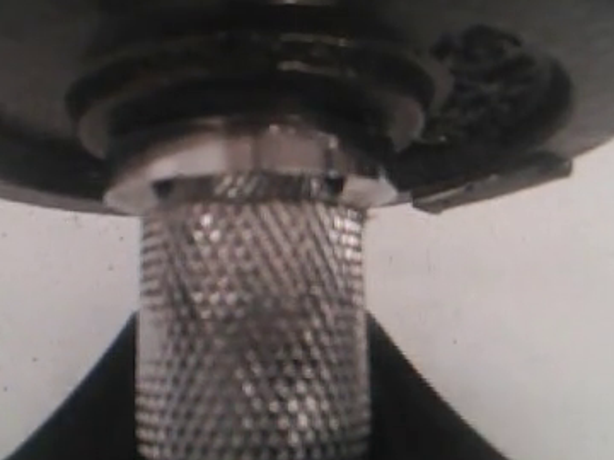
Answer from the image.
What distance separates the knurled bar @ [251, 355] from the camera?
83 mm
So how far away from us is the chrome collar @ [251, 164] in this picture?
82 mm
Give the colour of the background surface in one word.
white
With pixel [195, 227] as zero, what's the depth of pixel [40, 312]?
91 mm
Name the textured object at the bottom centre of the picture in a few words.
knurled metal handle
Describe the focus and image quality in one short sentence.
The image is soft and grainy, with little fine detail.
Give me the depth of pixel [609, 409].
193 mm
